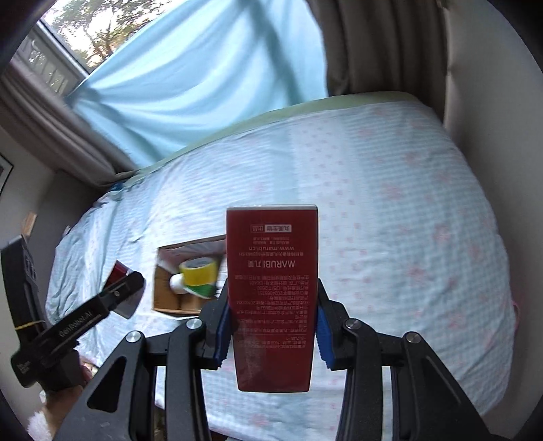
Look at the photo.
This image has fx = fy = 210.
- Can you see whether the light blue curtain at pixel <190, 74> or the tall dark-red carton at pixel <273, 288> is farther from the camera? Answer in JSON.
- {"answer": "light blue curtain"}
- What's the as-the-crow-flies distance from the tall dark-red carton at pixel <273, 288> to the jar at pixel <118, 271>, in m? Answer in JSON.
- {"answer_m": 0.215}
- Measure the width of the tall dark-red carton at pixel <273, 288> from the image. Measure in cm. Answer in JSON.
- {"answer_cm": 4.0}
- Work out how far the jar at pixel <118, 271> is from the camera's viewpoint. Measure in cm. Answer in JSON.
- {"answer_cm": 19.8}
